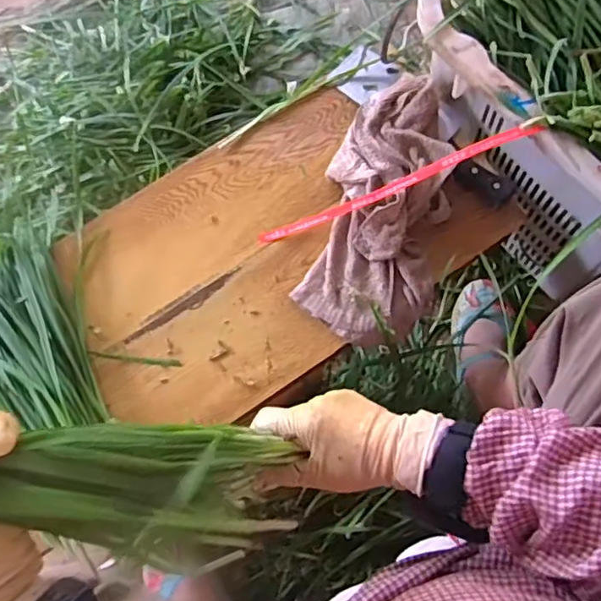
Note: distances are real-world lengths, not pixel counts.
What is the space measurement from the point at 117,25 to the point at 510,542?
1029 millimetres

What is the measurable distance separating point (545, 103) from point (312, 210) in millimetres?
280

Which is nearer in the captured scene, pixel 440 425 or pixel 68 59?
pixel 440 425

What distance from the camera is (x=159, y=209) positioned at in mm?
720

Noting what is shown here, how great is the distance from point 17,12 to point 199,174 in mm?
662

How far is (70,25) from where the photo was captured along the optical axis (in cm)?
106.8

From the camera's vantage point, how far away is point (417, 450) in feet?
1.40

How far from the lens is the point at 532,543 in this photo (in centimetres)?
38.6

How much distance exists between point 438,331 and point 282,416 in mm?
492

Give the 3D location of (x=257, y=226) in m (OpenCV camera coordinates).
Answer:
(-0.050, -0.087, 0.705)

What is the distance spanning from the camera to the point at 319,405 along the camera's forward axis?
46.6 centimetres

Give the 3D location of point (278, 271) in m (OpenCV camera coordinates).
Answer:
(-0.025, -0.033, 0.688)

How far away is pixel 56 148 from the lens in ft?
3.25

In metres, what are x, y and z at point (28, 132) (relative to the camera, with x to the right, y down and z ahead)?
(-0.445, -0.275, 1.001)

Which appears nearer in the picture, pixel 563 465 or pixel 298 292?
pixel 563 465

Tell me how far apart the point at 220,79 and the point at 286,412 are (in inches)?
28.69

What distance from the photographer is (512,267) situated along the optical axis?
90.3 cm

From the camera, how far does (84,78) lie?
1.00 m

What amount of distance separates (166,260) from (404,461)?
1.314 feet

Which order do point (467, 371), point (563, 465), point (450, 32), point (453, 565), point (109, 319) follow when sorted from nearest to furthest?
point (563, 465) → point (453, 565) → point (450, 32) → point (109, 319) → point (467, 371)

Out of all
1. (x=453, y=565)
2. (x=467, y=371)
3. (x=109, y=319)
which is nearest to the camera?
(x=453, y=565)

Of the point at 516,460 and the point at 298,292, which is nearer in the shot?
the point at 516,460

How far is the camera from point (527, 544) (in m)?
0.39
